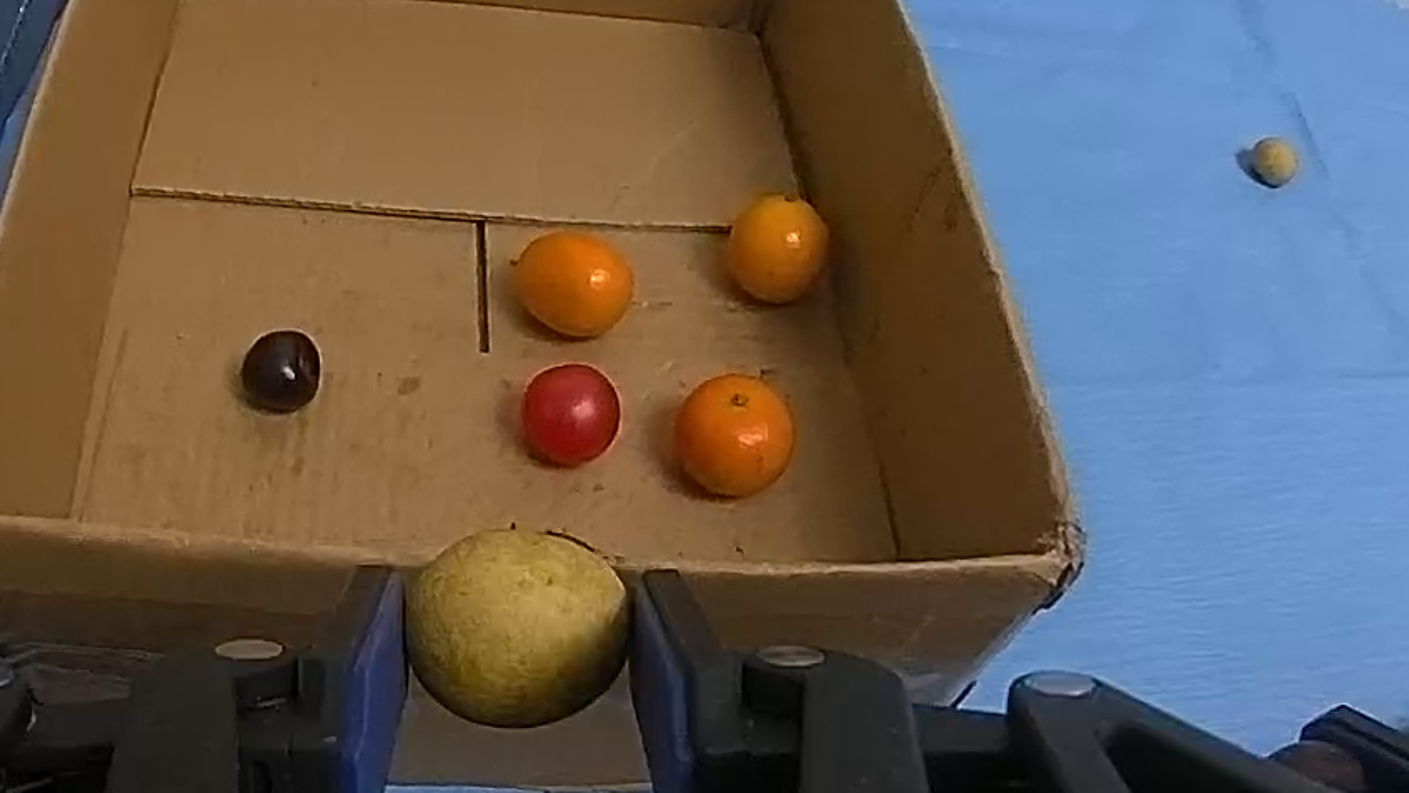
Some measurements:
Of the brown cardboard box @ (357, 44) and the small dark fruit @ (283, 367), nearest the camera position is the small dark fruit.
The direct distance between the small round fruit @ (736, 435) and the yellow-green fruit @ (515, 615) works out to 26cm.
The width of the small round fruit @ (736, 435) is 4cm.
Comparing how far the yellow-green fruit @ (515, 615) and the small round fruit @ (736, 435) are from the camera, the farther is the small round fruit.
